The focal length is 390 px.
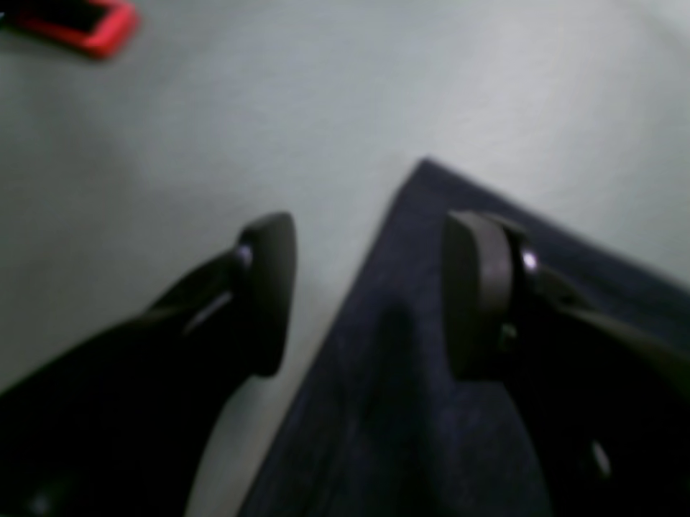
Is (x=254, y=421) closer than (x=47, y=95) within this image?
Yes

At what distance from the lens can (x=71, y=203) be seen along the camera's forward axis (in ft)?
0.561

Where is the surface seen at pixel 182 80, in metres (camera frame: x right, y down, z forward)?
(-0.076, -0.084, 0.192)

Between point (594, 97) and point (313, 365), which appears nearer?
point (313, 365)

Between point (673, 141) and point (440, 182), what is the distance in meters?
0.118

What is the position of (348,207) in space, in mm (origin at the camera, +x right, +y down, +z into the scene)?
(2, -21, 167)

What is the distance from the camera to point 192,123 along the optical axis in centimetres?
18.3

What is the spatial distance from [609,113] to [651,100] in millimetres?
26

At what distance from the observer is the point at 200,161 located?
0.581 ft

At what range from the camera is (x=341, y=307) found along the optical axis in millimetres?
151

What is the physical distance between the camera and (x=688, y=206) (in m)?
0.163

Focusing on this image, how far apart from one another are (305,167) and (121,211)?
7.9 cm

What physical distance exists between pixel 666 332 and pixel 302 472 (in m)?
0.145

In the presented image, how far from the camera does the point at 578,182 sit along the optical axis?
0.169 meters

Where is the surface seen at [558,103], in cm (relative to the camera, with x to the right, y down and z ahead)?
(10.5, -7.6, 18.4)

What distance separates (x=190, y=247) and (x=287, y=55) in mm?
107

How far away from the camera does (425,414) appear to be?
0.135 meters

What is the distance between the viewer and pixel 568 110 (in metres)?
0.183

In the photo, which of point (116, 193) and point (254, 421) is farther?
point (116, 193)

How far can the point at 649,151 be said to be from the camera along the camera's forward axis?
17.3cm

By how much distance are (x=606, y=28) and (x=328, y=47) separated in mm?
150
